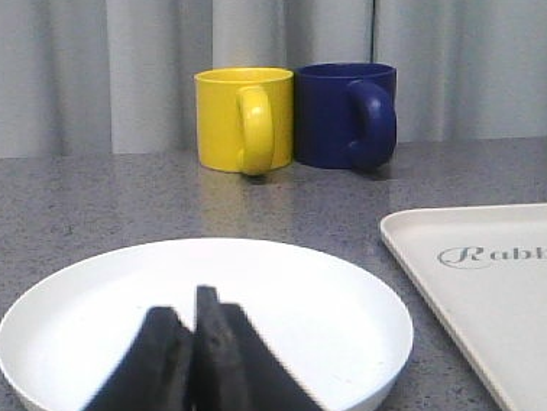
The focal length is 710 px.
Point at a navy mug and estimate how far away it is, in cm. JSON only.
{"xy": [345, 100], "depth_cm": 59.3}
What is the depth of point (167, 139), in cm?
71.3
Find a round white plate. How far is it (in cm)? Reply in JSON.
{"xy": [336, 324], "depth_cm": 34.6}
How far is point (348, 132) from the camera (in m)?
0.601
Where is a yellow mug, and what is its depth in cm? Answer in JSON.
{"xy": [242, 103], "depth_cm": 58.3}
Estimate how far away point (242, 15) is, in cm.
67.0
